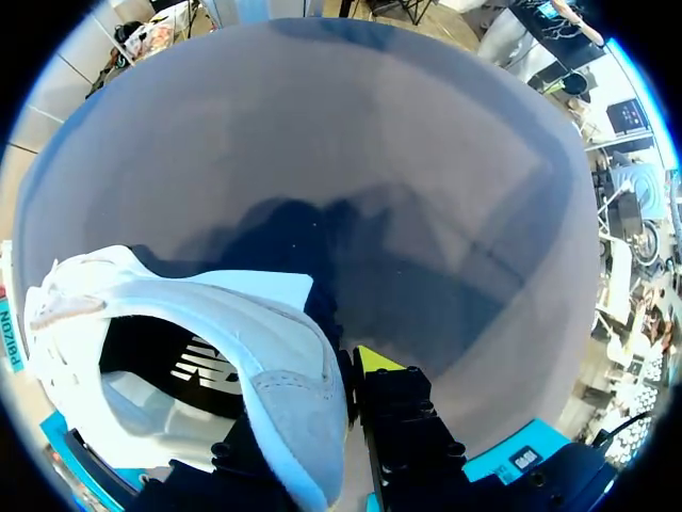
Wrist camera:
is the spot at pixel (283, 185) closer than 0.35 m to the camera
Yes
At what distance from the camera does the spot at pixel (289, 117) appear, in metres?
0.158 m
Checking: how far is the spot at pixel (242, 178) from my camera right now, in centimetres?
15.6 cm
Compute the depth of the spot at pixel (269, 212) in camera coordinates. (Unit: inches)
6.3 in
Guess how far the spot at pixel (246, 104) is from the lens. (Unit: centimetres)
15.2 cm
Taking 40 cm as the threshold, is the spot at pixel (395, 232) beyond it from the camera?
No
